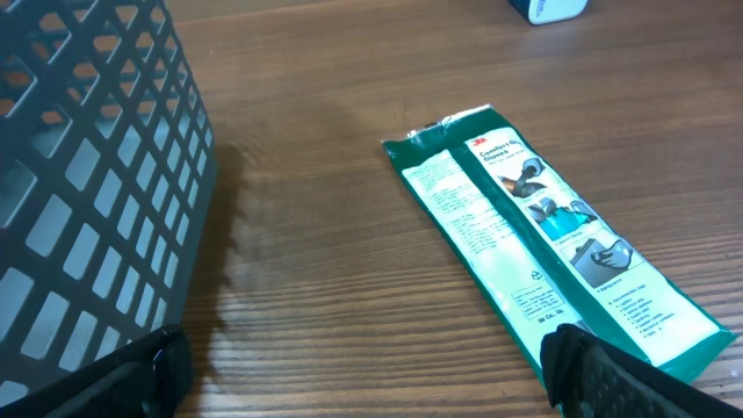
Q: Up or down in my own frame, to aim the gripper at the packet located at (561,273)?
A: down
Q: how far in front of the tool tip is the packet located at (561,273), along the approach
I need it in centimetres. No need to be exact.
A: 17 centimetres
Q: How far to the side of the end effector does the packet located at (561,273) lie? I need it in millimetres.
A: 148 millimetres to the right
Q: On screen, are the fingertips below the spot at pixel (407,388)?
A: no
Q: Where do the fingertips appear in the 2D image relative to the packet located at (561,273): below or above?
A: below
